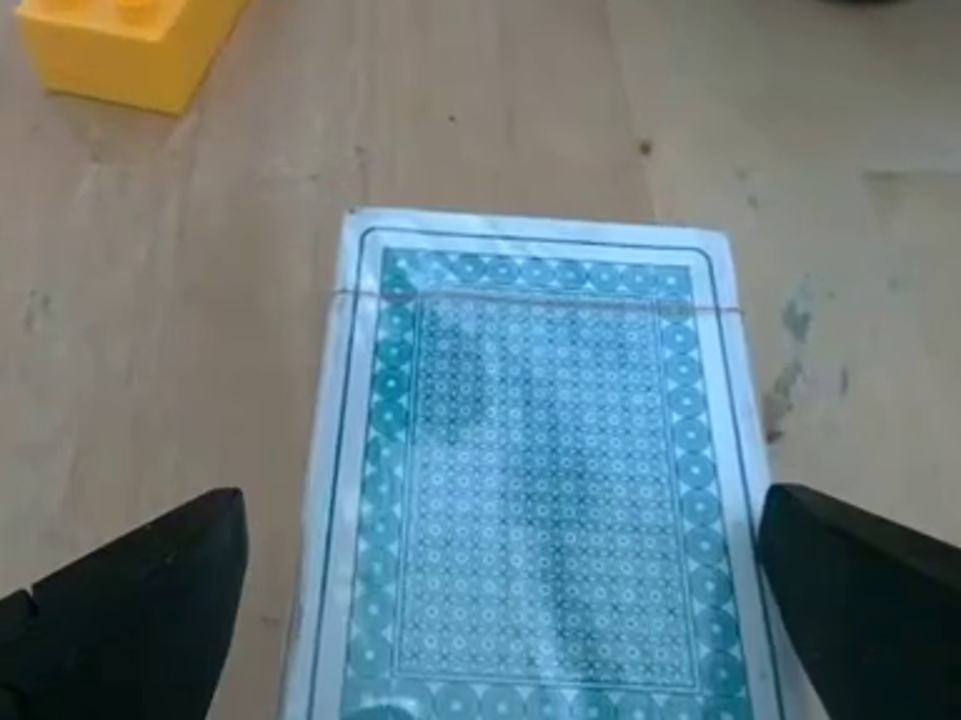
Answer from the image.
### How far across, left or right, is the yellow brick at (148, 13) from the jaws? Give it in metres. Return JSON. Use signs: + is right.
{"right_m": -0.065}

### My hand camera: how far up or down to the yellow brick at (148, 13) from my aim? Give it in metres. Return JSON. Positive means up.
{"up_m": 0.068}

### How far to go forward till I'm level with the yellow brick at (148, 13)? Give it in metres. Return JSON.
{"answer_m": 0.078}

